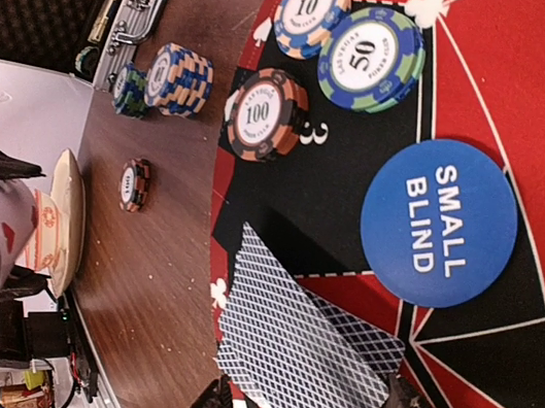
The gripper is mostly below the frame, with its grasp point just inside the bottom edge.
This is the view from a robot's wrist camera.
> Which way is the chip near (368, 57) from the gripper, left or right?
right
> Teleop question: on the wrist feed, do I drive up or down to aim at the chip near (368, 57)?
up
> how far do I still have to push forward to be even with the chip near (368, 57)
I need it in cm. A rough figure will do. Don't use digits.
six centimetres
